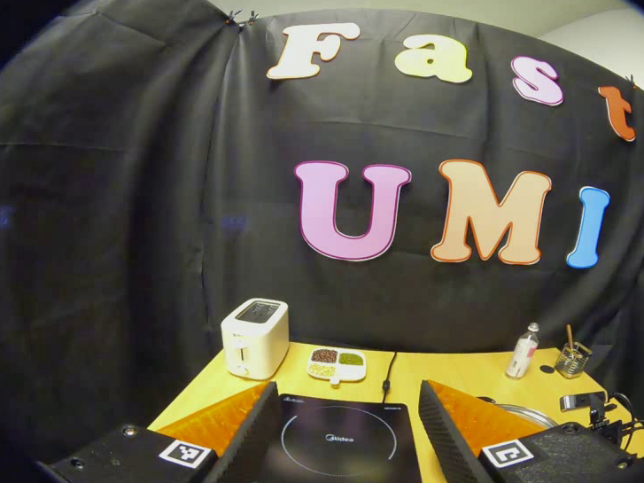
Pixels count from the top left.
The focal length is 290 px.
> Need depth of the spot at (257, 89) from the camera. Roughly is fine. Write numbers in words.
Seven hundred eleven millimetres
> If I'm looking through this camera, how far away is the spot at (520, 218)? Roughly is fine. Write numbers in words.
Six hundred six millimetres
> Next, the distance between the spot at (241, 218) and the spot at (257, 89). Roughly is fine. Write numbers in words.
Four hundred thirty-seven millimetres
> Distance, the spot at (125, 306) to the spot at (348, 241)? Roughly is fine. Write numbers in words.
Six hundred ten millimetres
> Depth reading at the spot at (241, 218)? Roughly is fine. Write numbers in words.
Seven hundred sixty-eight millimetres
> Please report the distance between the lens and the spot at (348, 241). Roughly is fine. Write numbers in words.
Seven hundred eighteen millimetres
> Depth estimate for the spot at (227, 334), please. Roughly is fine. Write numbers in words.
Five hundred fifty-six millimetres
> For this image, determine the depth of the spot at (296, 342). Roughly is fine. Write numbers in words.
Seven hundred seventy-eight millimetres
